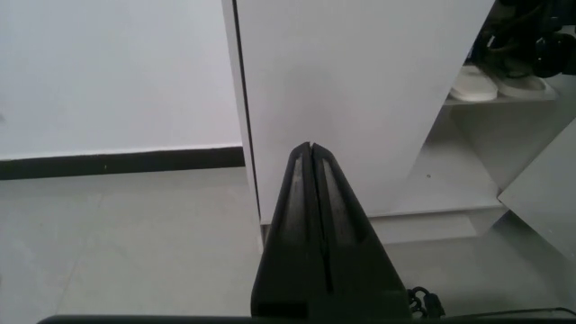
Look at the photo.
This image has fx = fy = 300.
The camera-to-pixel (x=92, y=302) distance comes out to 0.480 metres.
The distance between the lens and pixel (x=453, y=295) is 0.501 metres.
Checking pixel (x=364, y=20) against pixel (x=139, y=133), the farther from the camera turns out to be pixel (x=139, y=133).
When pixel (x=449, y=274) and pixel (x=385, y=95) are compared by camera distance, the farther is pixel (x=449, y=274).
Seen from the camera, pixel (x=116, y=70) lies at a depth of 0.477 metres.
